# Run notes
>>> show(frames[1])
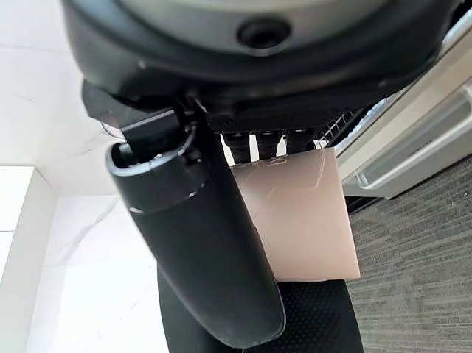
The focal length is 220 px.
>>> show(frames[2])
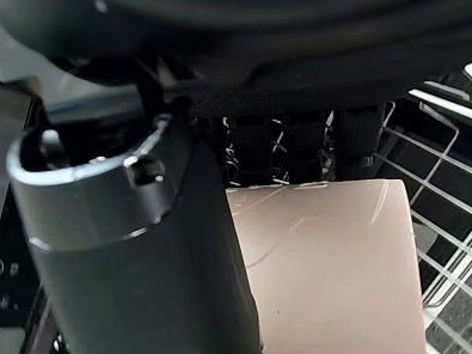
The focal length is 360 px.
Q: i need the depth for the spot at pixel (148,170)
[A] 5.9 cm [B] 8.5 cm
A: A
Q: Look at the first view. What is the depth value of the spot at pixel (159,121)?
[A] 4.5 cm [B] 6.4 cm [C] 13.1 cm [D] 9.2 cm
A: B
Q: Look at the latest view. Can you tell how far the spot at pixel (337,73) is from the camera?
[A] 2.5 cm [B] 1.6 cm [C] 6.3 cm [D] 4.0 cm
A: C
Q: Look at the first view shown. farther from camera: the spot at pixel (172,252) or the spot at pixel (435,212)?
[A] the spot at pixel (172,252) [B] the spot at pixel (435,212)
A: B
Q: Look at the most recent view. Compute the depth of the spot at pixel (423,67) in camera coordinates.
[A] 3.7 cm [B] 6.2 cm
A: B
